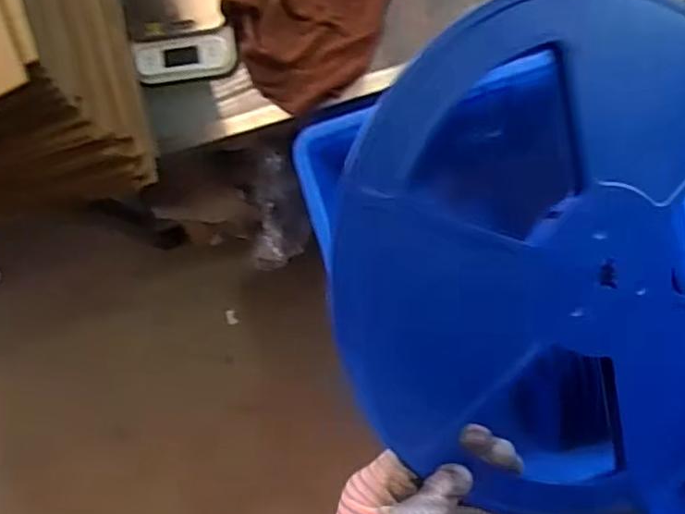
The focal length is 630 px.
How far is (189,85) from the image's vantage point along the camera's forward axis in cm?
98.6

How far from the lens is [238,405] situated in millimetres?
1648

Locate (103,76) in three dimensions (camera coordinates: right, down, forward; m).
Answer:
(-0.286, -0.215, 0.869)

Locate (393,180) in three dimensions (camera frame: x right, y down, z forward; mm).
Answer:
(29, -38, 341)

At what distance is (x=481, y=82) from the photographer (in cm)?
34.7

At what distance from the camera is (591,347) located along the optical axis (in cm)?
36.4

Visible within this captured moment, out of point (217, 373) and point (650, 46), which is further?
point (217, 373)

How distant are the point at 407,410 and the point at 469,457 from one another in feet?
0.17

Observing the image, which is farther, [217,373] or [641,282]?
[217,373]

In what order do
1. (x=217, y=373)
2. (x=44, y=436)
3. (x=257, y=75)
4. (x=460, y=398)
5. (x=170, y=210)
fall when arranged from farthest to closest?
(x=217, y=373), (x=44, y=436), (x=170, y=210), (x=257, y=75), (x=460, y=398)

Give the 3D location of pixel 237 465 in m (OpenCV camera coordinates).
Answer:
(-0.271, 0.553, 1.644)

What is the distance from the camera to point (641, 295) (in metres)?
0.37

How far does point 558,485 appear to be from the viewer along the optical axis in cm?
37.1

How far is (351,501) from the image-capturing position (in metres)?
0.36

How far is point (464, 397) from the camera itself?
0.35 meters

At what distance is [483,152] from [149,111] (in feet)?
2.38

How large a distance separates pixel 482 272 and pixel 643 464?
0.17 meters

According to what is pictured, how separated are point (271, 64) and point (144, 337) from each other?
833 millimetres

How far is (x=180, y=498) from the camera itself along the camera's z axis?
1.58 metres

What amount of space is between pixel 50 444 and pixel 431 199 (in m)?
1.33

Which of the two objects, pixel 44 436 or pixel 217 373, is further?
pixel 217 373

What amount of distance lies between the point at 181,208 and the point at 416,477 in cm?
95.2

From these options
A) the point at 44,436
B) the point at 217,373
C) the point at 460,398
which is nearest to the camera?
the point at 460,398
